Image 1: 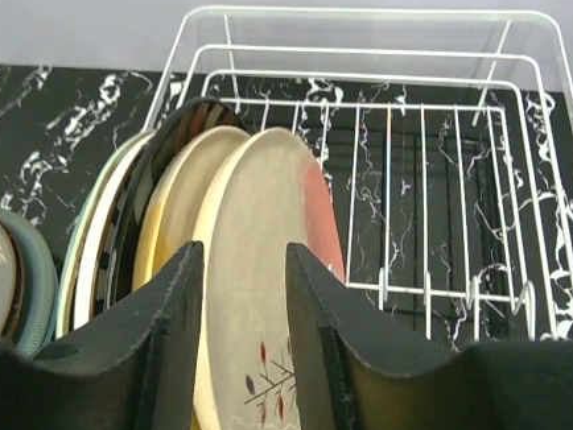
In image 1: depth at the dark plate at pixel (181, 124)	0.262 m
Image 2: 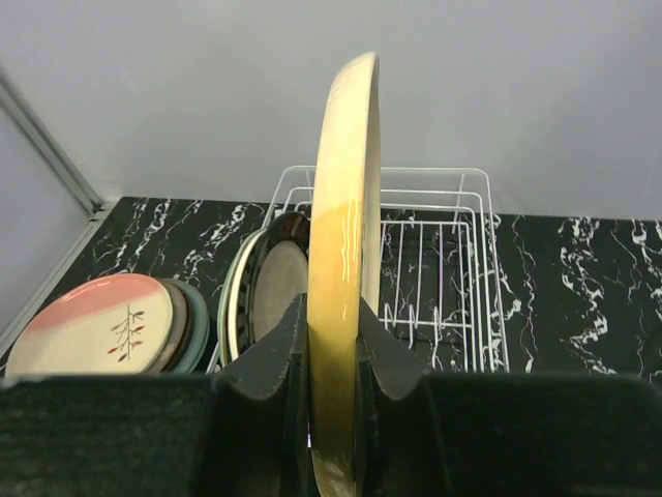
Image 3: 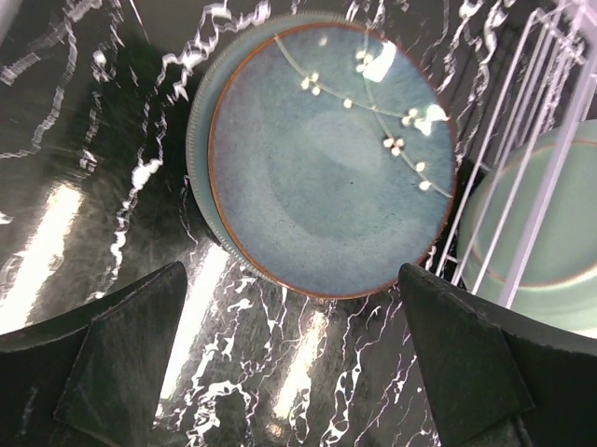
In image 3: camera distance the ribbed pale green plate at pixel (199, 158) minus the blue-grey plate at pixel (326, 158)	-0.042 m
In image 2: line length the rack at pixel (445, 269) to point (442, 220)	0.105 m
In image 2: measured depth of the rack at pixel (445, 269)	0.624 m
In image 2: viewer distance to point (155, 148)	0.713 m
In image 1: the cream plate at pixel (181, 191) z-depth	0.244 m
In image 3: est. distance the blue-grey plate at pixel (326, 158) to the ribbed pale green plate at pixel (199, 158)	0.101 m
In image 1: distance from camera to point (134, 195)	0.229 m
